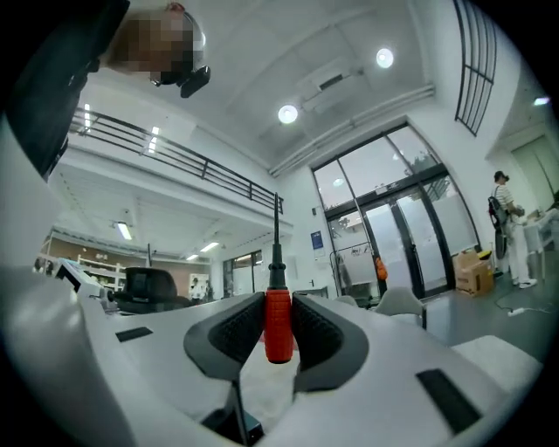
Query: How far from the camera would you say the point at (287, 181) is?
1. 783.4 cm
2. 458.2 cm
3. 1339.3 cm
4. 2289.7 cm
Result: 2
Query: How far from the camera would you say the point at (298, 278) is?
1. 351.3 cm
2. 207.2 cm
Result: 1
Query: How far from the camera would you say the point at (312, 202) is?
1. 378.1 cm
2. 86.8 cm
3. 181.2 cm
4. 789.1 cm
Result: 1
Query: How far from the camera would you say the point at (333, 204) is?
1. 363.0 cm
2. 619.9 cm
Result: 1
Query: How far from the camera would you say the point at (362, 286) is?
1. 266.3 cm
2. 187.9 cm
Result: 1
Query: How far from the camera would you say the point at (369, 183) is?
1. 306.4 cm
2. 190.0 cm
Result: 1
